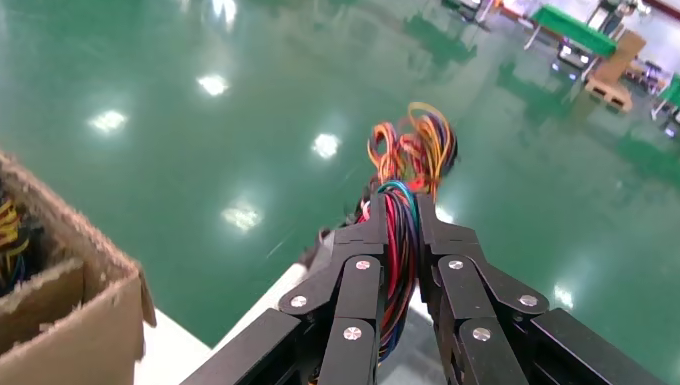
farther from viewpoint the point at (358,122) vs the point at (518,151) = point at (518,151)
farther from viewpoint the point at (48,198) vs the point at (115,72) = point at (115,72)
farther from viewpoint the point at (354,62) vs the point at (279,103) = point at (354,62)
the point at (66,186) z-depth (m) = 1.53
